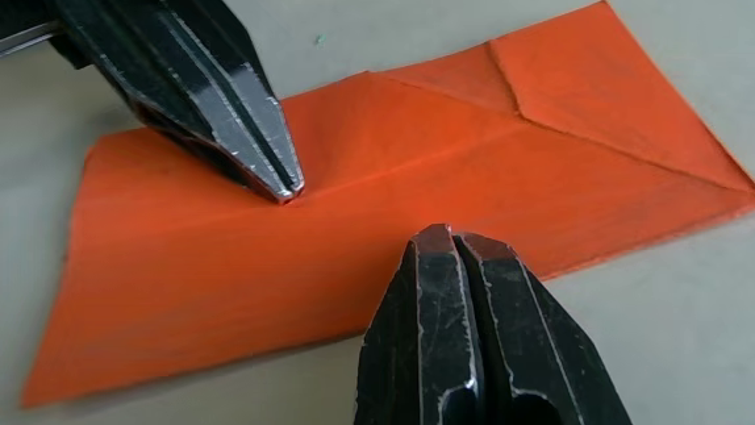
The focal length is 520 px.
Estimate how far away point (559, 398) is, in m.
0.058
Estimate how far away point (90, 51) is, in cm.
11.1
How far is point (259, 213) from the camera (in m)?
0.118
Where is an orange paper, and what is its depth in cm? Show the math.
Position in the image: (542, 140)
Opposite edges: (64, 280), (691, 109)
Size in pixels = sqrt((691 - 64)**2 + (280 - 109)**2) = 650 px
True size ~ 14.7 cm
Depth = focal length * true size / size in pixels = 520 * 14.7 / 650 = 11.8 cm
